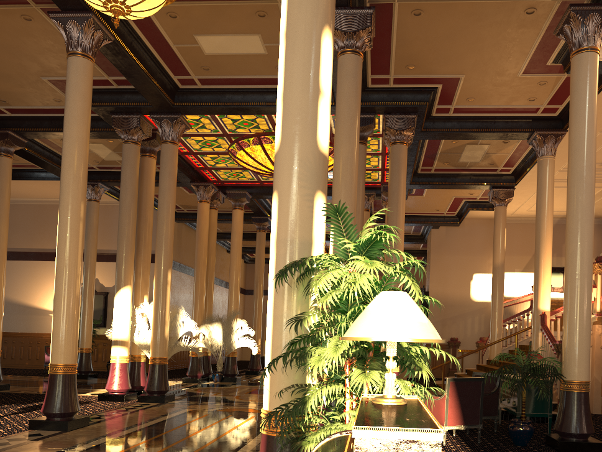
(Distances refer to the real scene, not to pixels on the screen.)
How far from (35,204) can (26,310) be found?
13.0ft

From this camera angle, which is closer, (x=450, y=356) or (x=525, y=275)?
(x=450, y=356)

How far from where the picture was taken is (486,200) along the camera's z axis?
18.1m

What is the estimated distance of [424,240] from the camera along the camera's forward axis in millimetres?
24144

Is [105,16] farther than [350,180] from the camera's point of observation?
Yes

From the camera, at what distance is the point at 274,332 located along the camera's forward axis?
129 inches

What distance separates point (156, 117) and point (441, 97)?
18.9 feet

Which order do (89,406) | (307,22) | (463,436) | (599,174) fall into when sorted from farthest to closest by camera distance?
(599,174) > (89,406) > (463,436) > (307,22)

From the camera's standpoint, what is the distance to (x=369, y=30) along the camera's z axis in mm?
7965

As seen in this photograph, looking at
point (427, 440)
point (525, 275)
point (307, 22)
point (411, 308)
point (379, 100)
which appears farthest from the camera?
point (525, 275)

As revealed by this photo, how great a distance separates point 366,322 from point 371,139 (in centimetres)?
1174

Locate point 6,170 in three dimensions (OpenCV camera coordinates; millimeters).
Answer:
(-6715, -1183, 13308)

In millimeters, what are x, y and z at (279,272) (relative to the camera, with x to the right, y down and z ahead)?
(-123, 273, 3187)

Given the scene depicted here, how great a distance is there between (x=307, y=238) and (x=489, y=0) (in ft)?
20.5

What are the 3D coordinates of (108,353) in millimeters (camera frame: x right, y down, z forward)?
(-6976, 4650, 19798)

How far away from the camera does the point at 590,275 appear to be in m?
6.93

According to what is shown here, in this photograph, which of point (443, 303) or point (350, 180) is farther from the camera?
point (443, 303)

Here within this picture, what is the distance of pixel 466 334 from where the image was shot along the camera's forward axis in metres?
20.4

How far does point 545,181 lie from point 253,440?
8.26m

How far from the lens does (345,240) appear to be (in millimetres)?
3022

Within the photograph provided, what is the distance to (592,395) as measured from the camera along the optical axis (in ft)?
34.0

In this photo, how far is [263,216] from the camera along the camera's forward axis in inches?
810

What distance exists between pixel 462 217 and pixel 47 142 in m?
13.3
